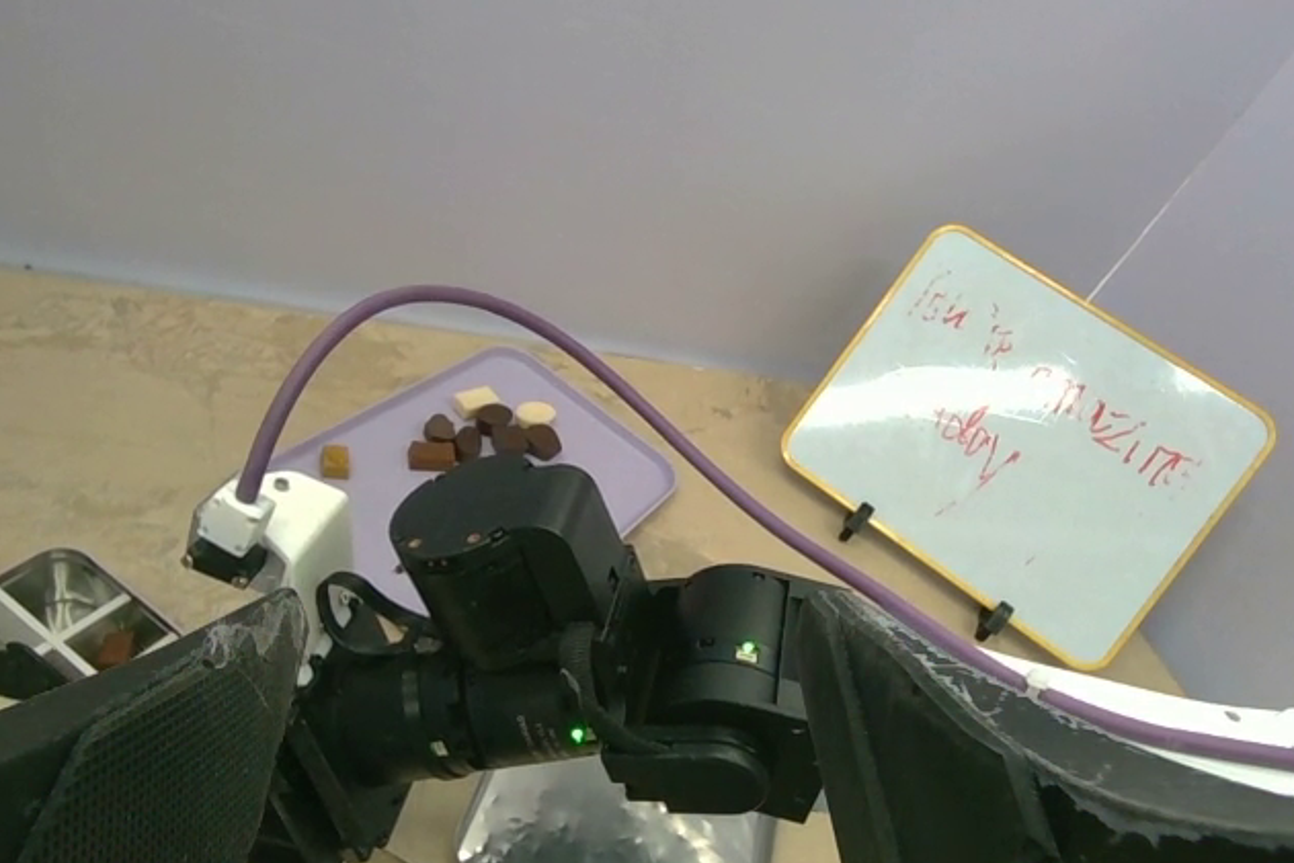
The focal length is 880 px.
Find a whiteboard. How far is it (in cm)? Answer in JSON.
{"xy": [1046, 456], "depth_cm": 79.5}
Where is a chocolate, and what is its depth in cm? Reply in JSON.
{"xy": [540, 435], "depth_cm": 75.4}
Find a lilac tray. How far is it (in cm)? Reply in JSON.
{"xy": [605, 449], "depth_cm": 78.8}
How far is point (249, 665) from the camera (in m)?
0.12
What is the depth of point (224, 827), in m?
0.11
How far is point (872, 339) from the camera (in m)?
0.84
